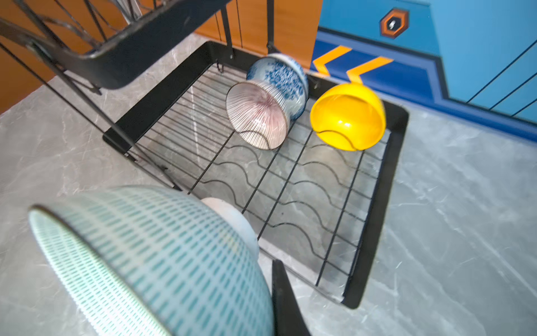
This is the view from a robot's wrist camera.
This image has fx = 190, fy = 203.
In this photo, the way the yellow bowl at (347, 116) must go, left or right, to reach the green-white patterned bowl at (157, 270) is left.
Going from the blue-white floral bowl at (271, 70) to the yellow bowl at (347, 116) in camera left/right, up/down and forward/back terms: 0.128 m right, 0.086 m down and 0.030 m back.
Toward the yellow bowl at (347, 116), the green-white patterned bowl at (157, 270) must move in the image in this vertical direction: up.
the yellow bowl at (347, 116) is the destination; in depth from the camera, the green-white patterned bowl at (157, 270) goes farther
